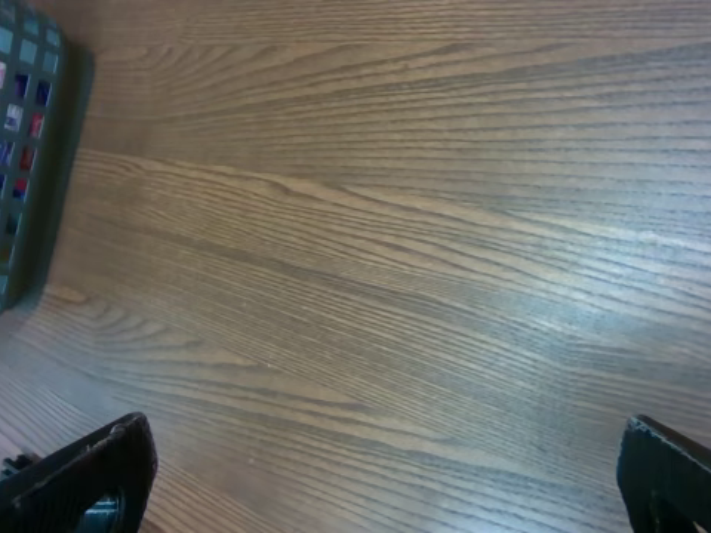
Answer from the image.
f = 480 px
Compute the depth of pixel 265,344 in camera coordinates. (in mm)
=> roughly 420 mm
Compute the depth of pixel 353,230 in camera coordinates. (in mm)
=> roughly 386 mm
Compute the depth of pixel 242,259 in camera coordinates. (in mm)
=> roughly 443 mm
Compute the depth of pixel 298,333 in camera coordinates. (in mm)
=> roughly 404 mm
